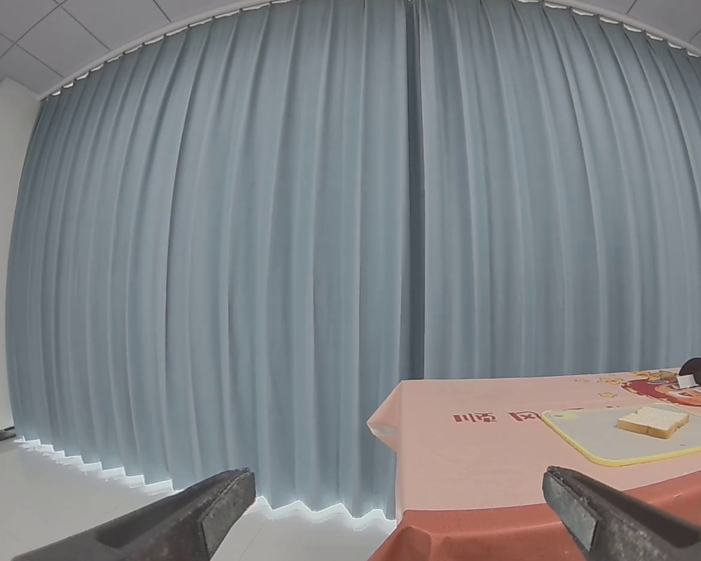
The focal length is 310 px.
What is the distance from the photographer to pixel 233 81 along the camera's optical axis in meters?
1.394

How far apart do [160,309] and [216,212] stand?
496 mm

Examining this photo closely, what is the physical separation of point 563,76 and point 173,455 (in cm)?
259.3

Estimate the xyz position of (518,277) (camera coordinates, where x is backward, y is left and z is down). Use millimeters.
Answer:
(-1063, -625, -23)

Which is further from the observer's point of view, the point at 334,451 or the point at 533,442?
the point at 334,451

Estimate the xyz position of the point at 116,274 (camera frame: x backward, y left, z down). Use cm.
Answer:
(-138.0, 116.8, -5.9)

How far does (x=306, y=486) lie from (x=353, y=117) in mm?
1573

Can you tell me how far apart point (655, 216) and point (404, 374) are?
1.311m

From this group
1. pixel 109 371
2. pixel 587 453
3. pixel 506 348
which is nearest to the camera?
pixel 587 453

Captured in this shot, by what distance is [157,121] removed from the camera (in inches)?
56.36

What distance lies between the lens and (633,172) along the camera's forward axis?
1033mm

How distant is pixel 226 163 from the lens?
1328mm

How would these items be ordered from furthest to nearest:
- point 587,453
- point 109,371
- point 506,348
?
point 109,371
point 506,348
point 587,453

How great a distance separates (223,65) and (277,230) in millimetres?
997

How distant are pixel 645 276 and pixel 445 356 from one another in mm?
932

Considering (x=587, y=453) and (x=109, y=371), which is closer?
(x=587, y=453)

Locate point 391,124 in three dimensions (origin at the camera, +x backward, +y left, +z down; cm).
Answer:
(-122.7, -15.6, -65.2)

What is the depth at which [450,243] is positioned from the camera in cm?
113.3

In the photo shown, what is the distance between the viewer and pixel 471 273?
109.8cm

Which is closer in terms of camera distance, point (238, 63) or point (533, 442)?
point (533, 442)

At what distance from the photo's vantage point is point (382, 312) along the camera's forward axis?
1134mm

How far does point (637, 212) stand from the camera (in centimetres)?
99.0

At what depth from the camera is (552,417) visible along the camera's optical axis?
377mm
